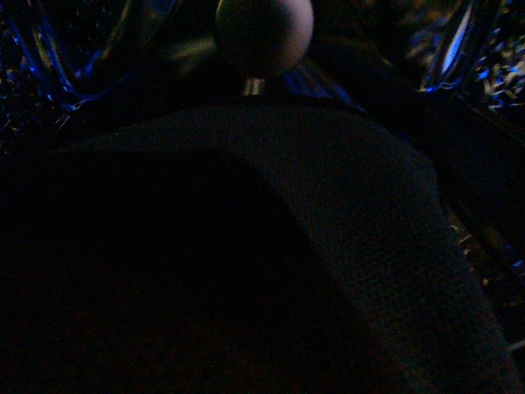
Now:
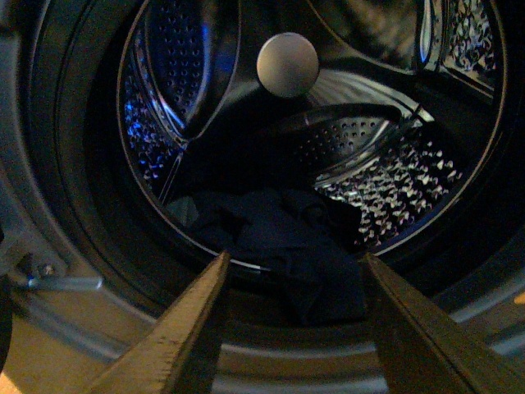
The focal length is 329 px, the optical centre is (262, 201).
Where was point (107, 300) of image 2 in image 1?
out of view
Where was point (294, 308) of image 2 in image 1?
out of view
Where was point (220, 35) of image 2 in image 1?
out of view
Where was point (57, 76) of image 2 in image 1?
out of view
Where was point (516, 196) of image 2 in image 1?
out of view
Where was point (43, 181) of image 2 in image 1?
out of view
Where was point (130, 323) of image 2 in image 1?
out of view
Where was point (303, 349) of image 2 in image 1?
out of view
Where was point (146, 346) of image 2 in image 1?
on the gripper
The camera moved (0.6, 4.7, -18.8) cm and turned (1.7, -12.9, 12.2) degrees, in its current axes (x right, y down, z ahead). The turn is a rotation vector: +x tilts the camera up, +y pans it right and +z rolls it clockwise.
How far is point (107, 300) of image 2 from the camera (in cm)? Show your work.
In image 1: out of view, so can't triangulate
Depth by eye ≈ 26.6 cm
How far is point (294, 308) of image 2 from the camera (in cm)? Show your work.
In image 1: out of view, so can't triangulate
Depth by eye ≈ 33.0 cm
